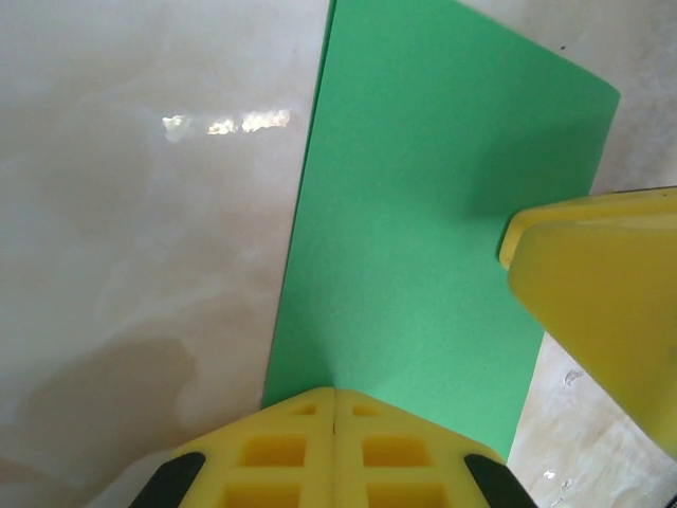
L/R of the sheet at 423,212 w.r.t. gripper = Right.
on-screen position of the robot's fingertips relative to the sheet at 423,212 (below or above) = Below.
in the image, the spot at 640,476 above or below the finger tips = Below.
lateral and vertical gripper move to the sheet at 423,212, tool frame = 0.019 m right; 0.041 m up.
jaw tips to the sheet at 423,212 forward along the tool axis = 0.016 m.
